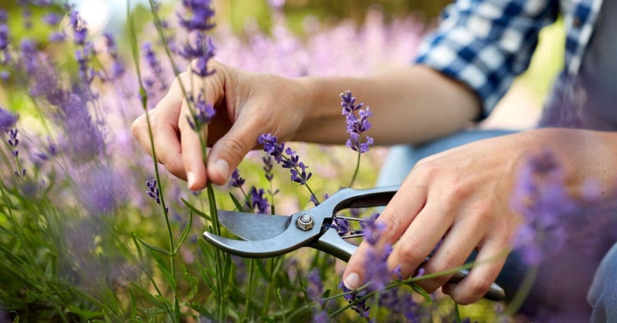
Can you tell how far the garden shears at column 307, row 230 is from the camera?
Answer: 548 mm.
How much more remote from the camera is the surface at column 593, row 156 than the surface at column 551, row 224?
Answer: 150 mm.
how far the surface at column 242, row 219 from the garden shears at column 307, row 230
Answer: 44 mm.
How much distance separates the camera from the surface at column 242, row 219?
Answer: 546 mm.
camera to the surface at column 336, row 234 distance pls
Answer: 545 mm.
